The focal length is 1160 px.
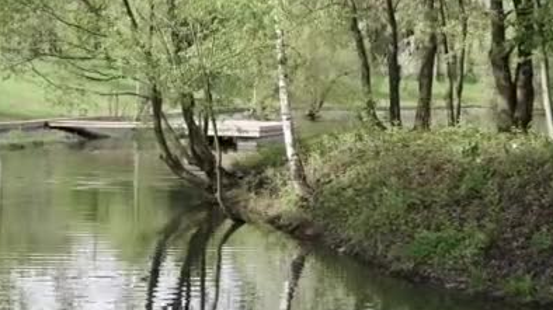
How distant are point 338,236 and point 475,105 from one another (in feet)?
122

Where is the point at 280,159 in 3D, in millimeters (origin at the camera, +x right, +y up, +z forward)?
(100, -121, 33375)

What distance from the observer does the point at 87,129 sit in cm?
6206

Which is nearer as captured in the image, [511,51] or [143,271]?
[143,271]

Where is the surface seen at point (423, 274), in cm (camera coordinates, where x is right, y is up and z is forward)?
(269, -219, 2141)

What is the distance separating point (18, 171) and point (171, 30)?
612 inches

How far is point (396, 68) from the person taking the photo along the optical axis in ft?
106

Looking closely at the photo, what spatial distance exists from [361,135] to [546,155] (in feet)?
27.4

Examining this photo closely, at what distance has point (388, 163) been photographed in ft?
88.0

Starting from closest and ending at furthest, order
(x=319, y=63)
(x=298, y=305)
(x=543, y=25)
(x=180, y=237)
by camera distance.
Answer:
(x=298, y=305) → (x=543, y=25) → (x=180, y=237) → (x=319, y=63)

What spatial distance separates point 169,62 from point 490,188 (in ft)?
32.3

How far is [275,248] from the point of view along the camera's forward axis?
1015 inches

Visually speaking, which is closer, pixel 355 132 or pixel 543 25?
pixel 543 25

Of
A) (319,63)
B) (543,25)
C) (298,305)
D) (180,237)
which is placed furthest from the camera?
(319,63)

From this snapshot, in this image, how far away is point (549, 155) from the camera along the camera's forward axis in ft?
73.1

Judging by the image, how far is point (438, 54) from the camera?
120ft

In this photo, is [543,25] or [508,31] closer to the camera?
[543,25]

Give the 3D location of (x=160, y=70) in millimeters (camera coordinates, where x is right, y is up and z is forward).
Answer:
(-2870, 2087, 28781)

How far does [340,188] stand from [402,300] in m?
7.63

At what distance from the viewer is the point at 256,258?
80.3 feet

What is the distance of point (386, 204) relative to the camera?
2435 cm

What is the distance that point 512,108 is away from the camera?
2941 centimetres

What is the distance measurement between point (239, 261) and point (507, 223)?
5987 millimetres
